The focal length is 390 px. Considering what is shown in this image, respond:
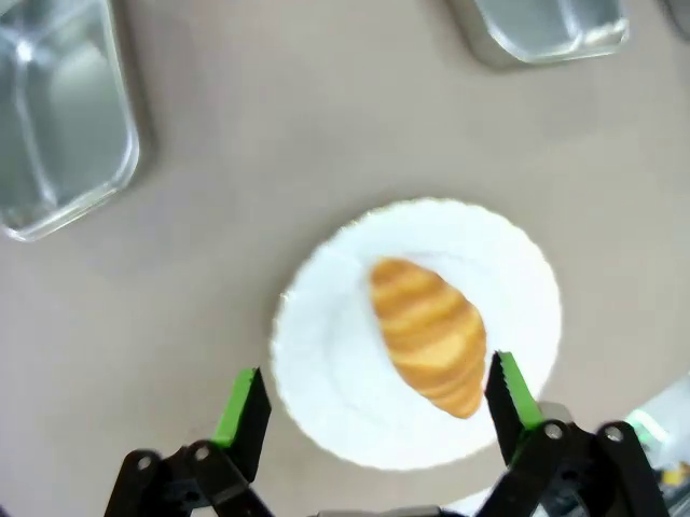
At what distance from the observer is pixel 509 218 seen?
0.275 metres

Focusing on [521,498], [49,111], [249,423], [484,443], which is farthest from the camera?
[484,443]

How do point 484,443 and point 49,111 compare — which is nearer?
point 49,111

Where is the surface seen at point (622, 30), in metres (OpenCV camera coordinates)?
(0.206, -0.173, 0.198)

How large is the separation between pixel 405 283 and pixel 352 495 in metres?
0.221

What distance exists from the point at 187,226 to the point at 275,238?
0.063 metres

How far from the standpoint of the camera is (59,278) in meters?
0.254

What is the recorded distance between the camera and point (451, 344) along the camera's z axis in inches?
9.43

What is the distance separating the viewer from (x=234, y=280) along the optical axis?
0.268 meters

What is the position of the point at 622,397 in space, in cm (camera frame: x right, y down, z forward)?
(30.3, 14.6, 33.3)

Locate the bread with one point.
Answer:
(428, 335)

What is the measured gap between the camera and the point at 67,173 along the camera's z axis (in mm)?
237

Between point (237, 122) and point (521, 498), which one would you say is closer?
point (521, 498)

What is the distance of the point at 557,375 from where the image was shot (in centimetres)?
31.2

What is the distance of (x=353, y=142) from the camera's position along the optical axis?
0.255m

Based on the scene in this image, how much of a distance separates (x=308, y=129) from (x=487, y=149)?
0.128 metres

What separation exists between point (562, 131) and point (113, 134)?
0.338 m

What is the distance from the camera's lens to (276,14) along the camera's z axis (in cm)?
23.0
